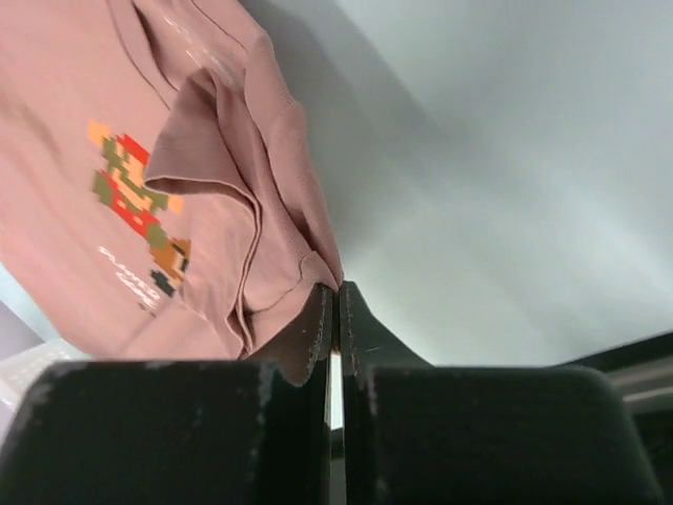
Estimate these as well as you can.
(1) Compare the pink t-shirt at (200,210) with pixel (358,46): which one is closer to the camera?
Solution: pixel (358,46)
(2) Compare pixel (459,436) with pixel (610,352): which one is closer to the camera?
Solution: pixel (459,436)
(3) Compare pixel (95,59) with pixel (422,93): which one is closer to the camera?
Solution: pixel (422,93)
